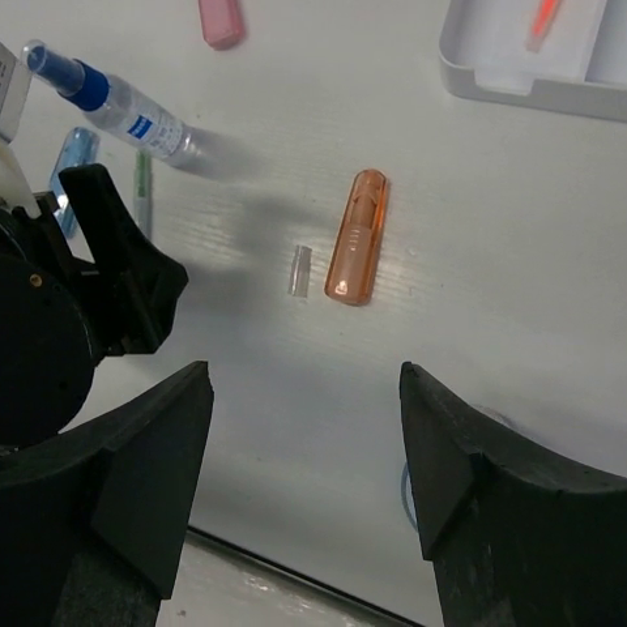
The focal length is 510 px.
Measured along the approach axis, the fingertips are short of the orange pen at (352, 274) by 0.139m.
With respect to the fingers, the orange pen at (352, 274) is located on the right.
